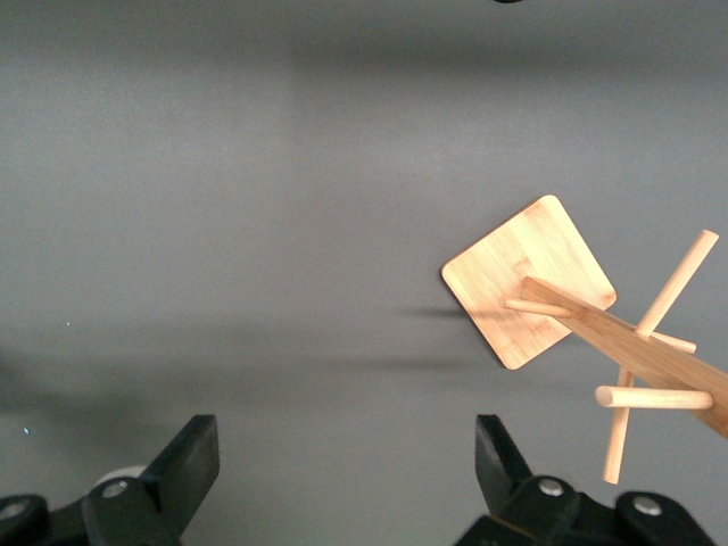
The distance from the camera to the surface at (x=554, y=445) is 565mm.
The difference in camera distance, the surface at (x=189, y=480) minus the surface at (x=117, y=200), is -382mm.
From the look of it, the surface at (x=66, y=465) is 562mm from the camera.
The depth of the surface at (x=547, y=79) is 495mm.
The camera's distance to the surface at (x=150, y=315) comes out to 532mm.
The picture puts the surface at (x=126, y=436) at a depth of 556mm.
